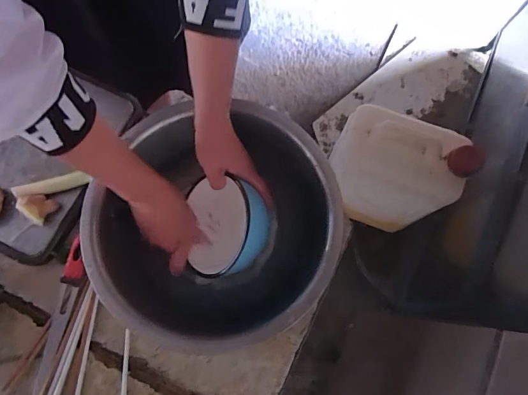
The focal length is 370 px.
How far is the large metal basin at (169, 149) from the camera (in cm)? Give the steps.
Opposite edges: (80, 228), (349, 228)
Actual size ≈ 36.4 cm
Size in the image = 349 − 80 = 269 px
Depth = focal length × actual size / size in the image = 370 × 36.4 / 269 = 50.1 cm
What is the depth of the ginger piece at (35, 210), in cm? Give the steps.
Opposite edges: (15, 207), (59, 207)
Actual size ≈ 6.3 cm
Size in the image = 59 − 15 = 44 px
Depth = focal length × actual size / size in the image = 370 × 6.3 / 44 = 53.0 cm
